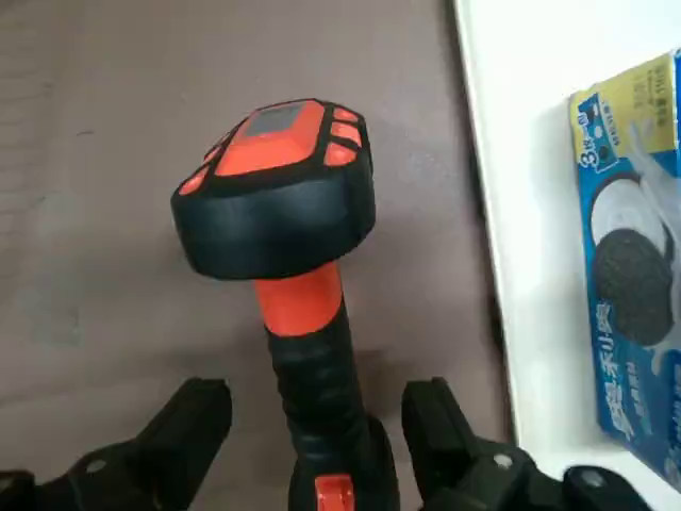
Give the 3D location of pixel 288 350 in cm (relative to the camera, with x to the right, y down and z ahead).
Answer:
(-2.0, 3.2, 14.7)

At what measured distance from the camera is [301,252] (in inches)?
4.75

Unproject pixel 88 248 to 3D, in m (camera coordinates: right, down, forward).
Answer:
(-0.139, -0.006, 0.223)

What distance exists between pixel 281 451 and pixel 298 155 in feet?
0.585

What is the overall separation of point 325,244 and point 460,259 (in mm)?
111

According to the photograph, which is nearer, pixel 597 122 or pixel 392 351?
pixel 597 122

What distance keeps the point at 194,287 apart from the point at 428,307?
126 mm

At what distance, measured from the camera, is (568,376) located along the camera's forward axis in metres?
0.218

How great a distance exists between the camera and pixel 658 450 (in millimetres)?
178

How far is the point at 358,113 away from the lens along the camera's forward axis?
18.9 centimetres

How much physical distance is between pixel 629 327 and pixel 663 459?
5.6 cm

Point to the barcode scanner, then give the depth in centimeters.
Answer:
(333,394), 15.2 centimeters

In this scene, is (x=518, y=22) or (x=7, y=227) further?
(x=7, y=227)

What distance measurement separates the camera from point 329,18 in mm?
197

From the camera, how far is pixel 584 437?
0.730 ft

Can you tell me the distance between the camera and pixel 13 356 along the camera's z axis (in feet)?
0.774

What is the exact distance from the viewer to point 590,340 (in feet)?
0.702

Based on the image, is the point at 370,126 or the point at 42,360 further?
the point at 42,360
